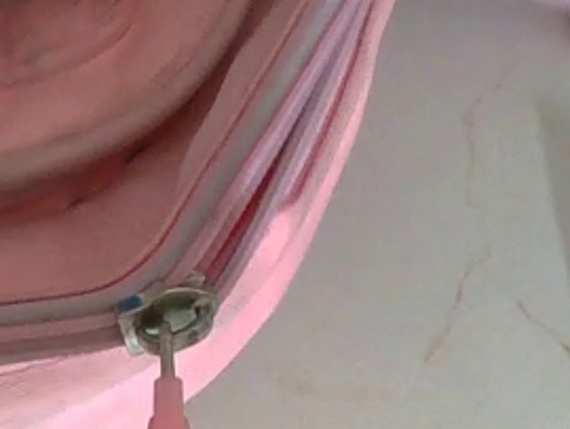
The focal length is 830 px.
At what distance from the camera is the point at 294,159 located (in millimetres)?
122

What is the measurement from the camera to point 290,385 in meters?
0.222

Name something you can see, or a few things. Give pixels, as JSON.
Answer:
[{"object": "slider", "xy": [167, 320]}]

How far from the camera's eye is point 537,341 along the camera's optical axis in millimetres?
249

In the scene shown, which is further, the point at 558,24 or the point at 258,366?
the point at 558,24

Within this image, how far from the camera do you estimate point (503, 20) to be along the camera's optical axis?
29.8cm

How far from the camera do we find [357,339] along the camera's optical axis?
23.3 cm

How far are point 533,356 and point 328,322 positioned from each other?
6.1cm

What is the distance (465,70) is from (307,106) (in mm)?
176

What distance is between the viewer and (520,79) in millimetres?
289

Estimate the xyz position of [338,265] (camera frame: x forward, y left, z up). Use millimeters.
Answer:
(241, -15, -15)

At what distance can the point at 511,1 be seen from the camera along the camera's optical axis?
0.303m

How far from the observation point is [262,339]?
0.739 feet

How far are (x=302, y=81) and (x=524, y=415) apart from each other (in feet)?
0.506

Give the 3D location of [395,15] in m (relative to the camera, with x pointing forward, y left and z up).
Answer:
(0.286, -0.035, 0.065)
